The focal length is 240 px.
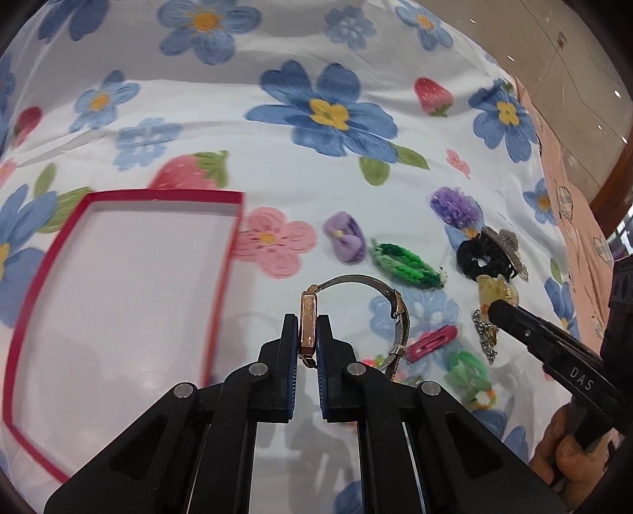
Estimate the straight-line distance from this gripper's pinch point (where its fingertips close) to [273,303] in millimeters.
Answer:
64

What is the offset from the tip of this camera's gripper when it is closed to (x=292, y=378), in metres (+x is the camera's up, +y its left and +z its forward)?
(-0.007, 0.004, -0.052)

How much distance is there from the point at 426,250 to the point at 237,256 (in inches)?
8.03

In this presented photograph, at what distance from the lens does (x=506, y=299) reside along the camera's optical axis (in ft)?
0.454

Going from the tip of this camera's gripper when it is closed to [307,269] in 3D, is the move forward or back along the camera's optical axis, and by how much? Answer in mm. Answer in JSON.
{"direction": "forward", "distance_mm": 83}

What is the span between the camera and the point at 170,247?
0.665 ft

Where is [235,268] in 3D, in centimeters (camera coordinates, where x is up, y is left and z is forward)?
(-0.7, 5.9, 20.1)

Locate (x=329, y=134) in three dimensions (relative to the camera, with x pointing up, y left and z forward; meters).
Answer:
(0.199, -0.038, 0.349)

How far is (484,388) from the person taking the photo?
5.81 inches

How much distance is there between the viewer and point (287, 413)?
0.066 meters

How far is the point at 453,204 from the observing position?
30.0 cm

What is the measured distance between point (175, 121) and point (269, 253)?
0.885ft

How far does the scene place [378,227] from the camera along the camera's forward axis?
259 mm

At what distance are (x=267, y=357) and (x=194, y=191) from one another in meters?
0.189

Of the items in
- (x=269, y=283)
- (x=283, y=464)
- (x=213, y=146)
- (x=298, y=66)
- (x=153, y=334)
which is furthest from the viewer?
(x=298, y=66)

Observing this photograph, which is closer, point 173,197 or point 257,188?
point 173,197

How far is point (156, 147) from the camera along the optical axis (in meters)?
0.274

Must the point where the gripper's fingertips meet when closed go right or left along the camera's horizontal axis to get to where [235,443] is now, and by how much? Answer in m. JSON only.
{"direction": "left", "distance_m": 0.017}

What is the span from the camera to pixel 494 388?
164 mm

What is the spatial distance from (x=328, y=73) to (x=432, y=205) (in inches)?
12.45

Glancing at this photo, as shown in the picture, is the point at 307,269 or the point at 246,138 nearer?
the point at 307,269

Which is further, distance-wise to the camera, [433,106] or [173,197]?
[433,106]

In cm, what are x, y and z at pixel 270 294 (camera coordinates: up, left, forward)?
(-2.7, 2.8, 19.3)

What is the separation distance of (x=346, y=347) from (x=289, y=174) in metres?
0.234

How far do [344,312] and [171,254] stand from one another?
161mm

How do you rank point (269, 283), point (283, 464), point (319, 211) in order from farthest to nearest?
point (319, 211) > point (269, 283) > point (283, 464)

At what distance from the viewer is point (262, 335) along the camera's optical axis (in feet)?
0.564
